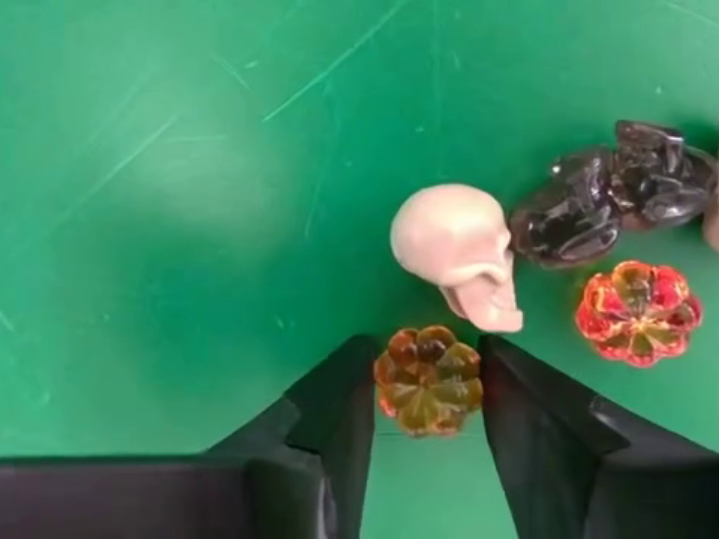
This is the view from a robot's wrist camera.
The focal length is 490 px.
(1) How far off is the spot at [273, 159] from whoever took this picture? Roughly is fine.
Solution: Approximately 10 cm
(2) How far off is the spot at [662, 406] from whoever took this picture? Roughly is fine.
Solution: Approximately 11 cm
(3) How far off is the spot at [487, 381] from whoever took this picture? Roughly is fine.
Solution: Approximately 10 cm
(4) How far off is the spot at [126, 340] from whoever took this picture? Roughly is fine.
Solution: Approximately 10 cm
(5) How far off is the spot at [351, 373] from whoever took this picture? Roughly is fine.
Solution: Approximately 8 cm
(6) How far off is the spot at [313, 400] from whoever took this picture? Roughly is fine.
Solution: Approximately 7 cm
